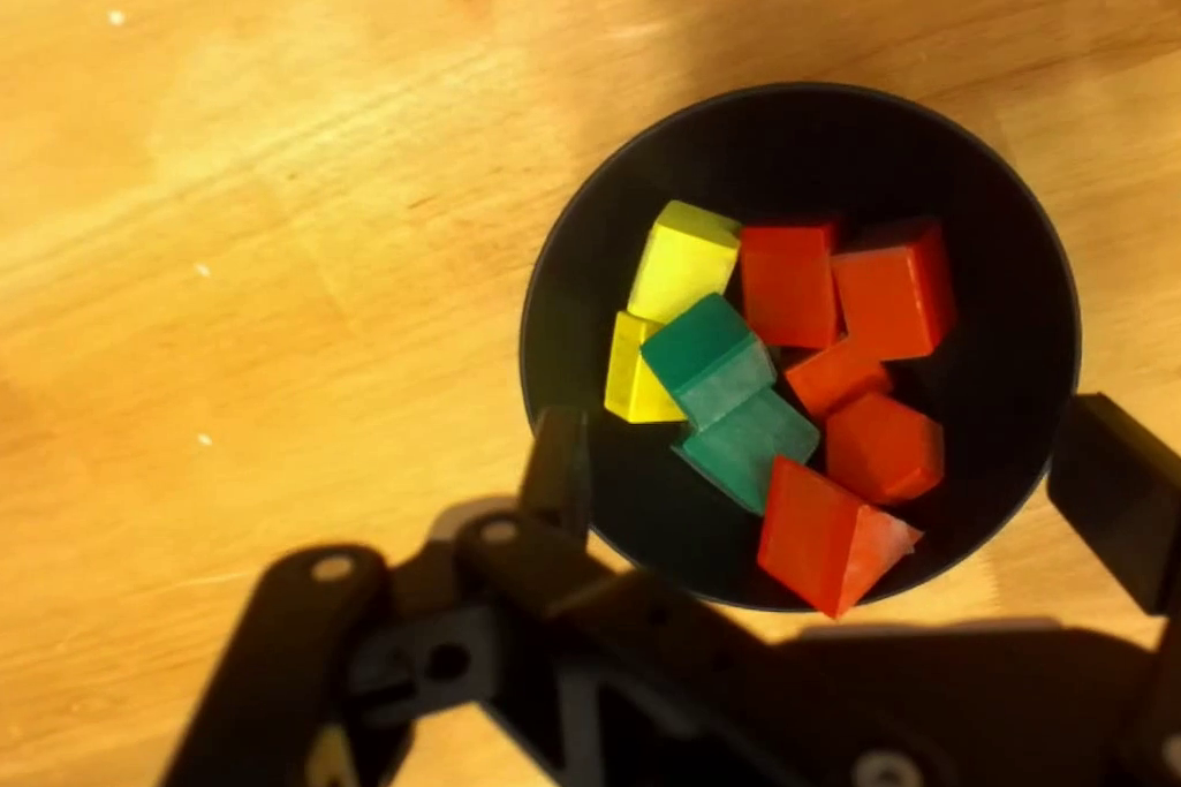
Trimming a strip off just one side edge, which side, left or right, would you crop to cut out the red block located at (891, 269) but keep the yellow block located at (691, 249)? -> right
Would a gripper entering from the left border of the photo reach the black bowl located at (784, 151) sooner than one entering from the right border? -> no
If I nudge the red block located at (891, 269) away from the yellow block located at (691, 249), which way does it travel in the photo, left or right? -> right
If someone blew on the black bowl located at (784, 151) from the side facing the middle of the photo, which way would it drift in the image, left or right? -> right
